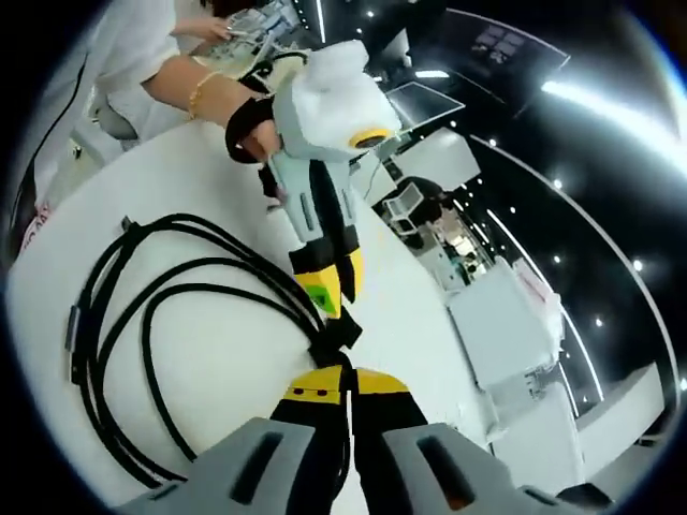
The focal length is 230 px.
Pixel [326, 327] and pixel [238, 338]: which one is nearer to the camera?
Pixel [238, 338]
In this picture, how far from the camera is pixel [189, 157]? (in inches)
6.1 inches
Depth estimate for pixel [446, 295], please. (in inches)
37.0 inches
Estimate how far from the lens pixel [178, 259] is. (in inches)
4.4 inches
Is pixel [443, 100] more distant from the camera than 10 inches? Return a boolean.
True
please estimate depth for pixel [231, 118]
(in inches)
5.4 inches
